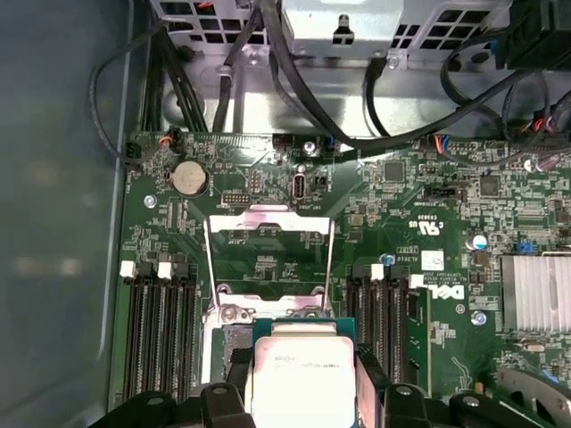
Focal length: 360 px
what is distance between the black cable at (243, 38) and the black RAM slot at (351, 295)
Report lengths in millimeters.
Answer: 169 millimetres
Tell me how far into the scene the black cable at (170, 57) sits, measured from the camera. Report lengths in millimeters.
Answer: 228 millimetres
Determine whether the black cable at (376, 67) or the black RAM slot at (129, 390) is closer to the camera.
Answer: The black RAM slot
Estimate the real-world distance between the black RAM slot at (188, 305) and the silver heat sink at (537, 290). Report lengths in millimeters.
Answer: 195 millimetres
